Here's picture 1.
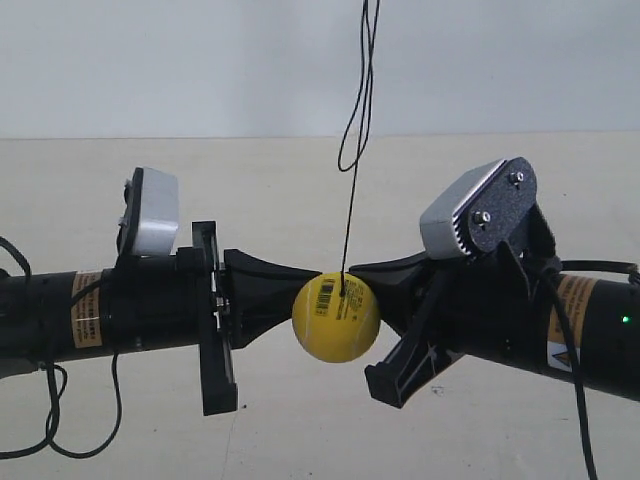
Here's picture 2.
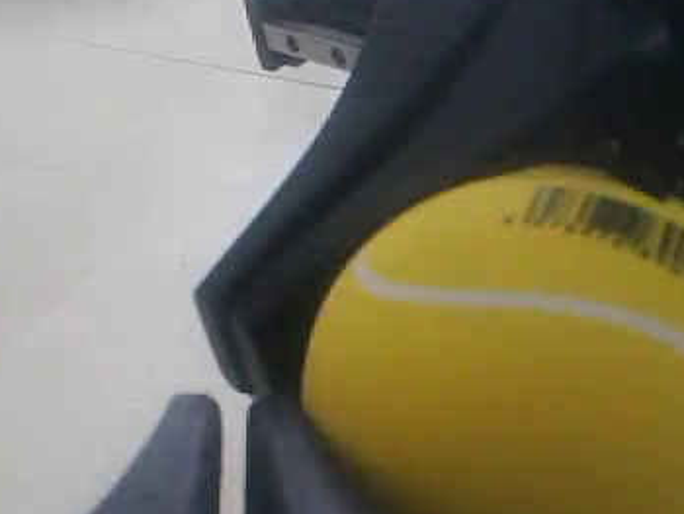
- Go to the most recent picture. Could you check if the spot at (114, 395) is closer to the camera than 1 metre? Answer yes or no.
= Yes.
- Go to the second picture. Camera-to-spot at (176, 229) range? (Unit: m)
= 0.515
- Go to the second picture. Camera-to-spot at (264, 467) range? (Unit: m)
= 0.096
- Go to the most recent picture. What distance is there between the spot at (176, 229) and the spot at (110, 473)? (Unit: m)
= 0.195
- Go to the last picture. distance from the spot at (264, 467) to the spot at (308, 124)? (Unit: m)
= 0.597
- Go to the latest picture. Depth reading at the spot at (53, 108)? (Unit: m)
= 0.647
